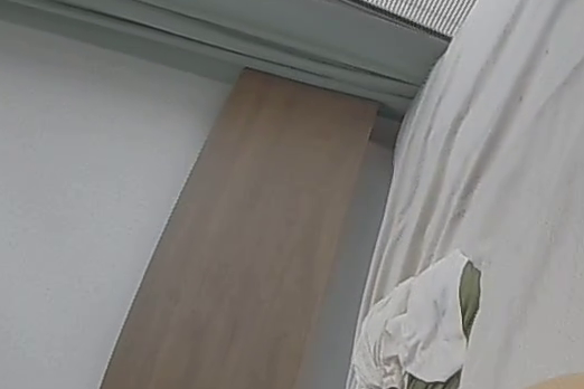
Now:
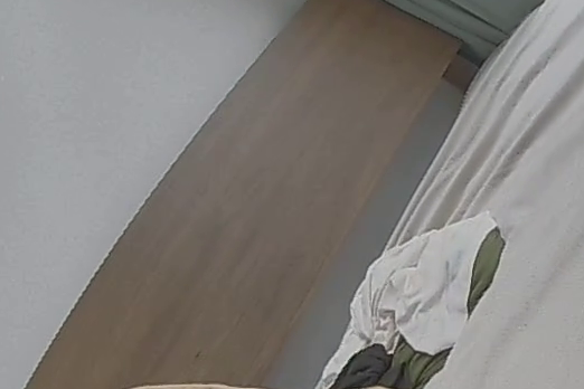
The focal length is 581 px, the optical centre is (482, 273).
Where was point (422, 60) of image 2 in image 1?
[347, 129]
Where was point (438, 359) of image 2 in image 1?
[450, 383]
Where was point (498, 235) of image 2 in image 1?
[473, 266]
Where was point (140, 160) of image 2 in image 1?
[109, 282]
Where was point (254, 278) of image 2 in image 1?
[246, 366]
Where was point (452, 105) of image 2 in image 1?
[384, 164]
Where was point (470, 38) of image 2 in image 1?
[385, 98]
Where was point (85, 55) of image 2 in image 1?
[31, 195]
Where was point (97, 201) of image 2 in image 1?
[79, 330]
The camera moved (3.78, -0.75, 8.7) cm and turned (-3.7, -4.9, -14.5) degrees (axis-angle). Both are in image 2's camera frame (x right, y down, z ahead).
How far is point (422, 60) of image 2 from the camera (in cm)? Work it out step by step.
Same point in image 1: (347, 129)
Lens distortion: too large to triangulate
Depth: about 142.1 cm
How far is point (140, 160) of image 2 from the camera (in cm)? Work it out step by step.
Same point in image 1: (109, 282)
Lens distortion: too large to triangulate
Depth: about 113.4 cm
